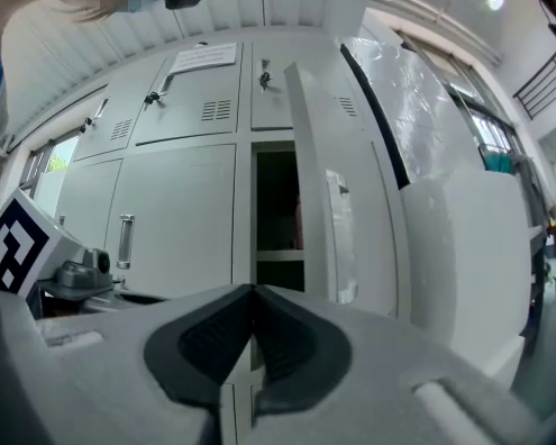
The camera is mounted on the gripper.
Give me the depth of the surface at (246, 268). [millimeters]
273 mm
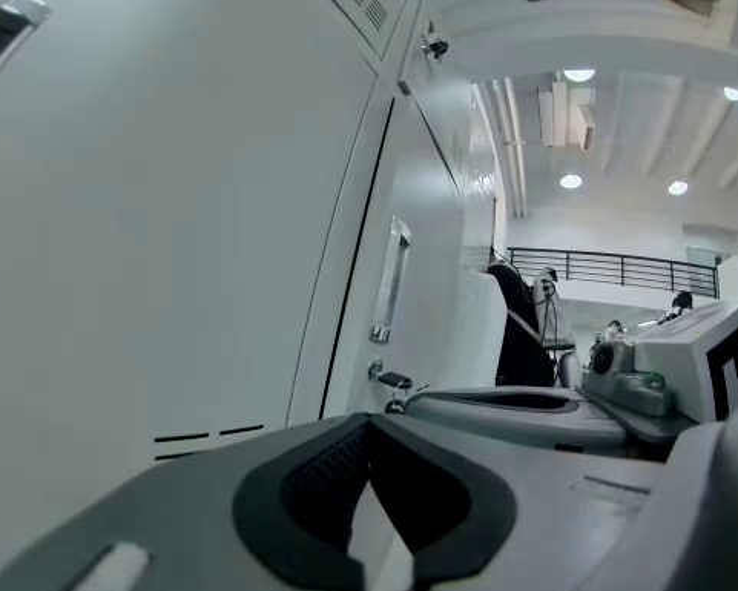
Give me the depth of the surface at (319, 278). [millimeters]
160 mm
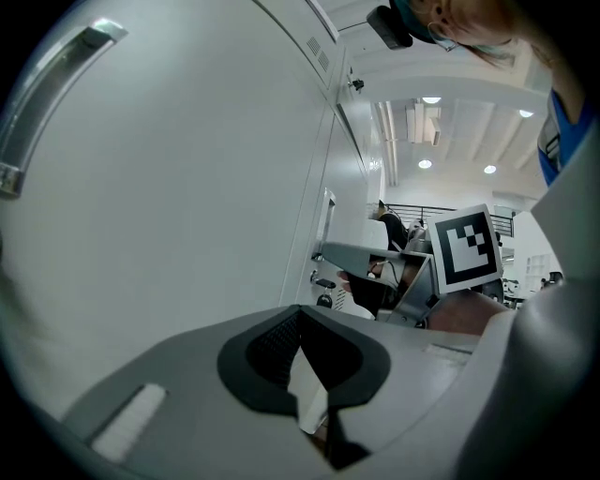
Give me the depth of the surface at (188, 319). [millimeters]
73 mm
